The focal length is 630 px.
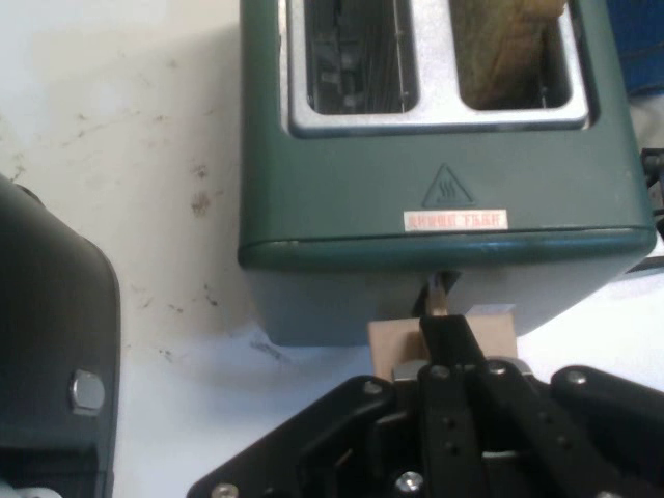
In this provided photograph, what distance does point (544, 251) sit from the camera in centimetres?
18.8

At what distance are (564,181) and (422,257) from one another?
0.049 metres

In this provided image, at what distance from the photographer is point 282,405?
0.322 meters

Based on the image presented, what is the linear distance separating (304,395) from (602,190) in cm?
18.9

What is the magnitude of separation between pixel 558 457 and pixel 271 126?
129mm

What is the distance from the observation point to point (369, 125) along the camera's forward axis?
0.194 metres

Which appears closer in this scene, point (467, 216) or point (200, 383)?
point (467, 216)

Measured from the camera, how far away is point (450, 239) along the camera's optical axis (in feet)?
0.605

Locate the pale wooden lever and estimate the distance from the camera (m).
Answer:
(388, 341), 0.196 m

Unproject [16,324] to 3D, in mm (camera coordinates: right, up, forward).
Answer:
(-113, -27, 226)

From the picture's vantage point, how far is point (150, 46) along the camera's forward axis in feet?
1.275

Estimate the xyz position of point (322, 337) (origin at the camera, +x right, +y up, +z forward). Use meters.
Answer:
(-0.005, -0.043, 0.299)

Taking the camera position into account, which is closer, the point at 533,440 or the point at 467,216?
the point at 533,440

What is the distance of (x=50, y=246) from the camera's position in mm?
261

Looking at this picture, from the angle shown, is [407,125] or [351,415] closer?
[351,415]

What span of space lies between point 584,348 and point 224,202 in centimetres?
21.2

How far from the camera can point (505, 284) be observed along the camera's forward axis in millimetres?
214

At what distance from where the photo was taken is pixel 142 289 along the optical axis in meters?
0.339
